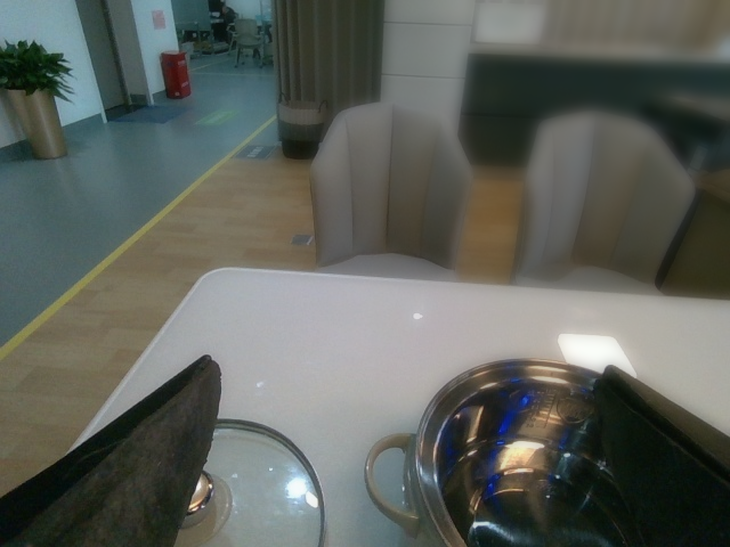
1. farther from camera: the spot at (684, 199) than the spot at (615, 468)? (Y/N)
Y
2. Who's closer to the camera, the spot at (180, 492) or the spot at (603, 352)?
spot at (180, 492)
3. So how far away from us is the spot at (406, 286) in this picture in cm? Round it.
82
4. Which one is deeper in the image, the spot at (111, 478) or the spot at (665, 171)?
spot at (665, 171)
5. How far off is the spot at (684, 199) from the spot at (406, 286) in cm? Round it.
93
